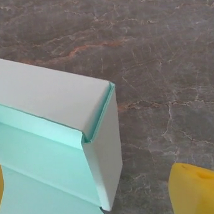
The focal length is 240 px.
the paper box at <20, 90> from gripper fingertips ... 0.071 metres.
